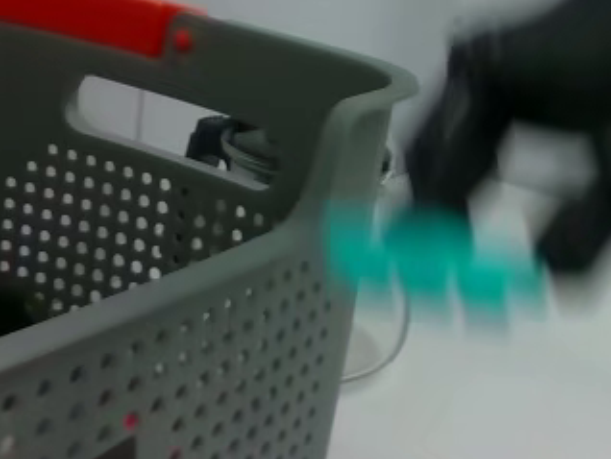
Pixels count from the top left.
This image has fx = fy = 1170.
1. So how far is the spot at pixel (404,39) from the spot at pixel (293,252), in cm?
56.2
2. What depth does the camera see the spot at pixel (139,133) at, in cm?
67.8
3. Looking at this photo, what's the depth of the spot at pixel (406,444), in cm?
55.0
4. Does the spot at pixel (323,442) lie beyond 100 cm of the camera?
no
